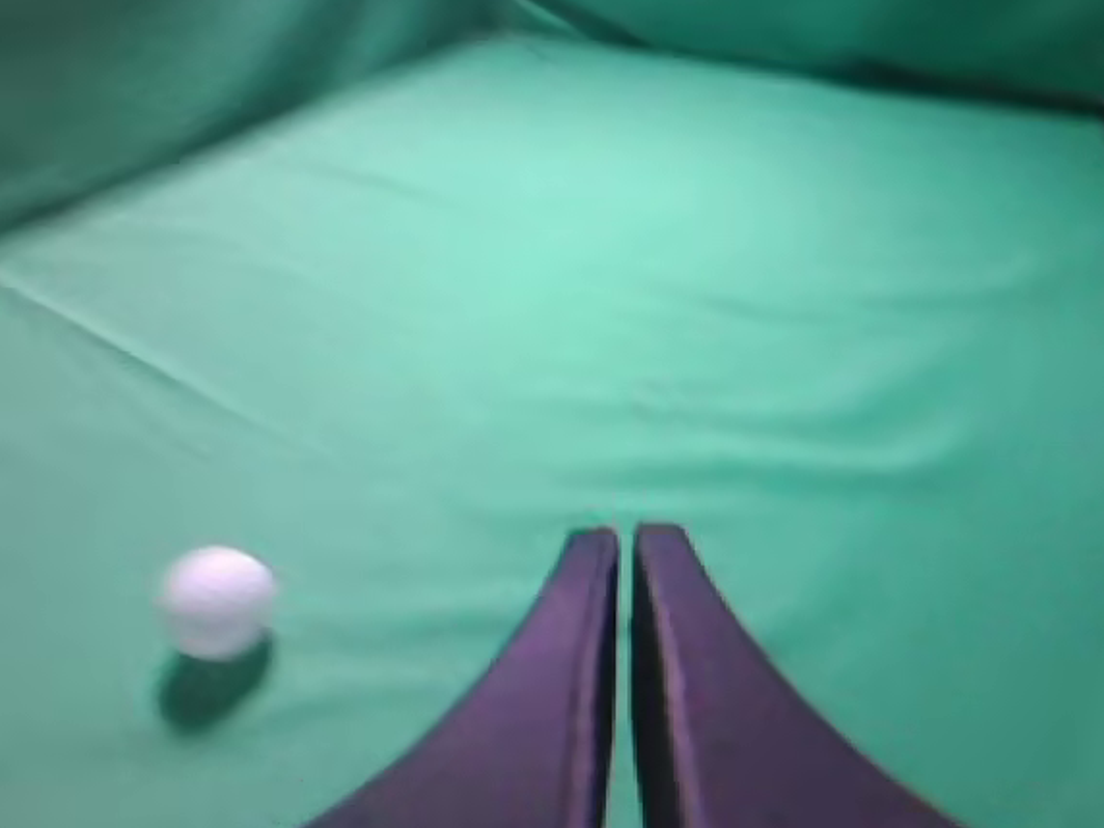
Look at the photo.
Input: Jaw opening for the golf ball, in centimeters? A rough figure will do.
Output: Roughly 4 cm.
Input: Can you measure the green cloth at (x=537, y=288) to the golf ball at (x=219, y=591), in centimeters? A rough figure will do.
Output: Roughly 27 cm.
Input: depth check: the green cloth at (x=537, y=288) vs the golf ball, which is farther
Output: The green cloth.
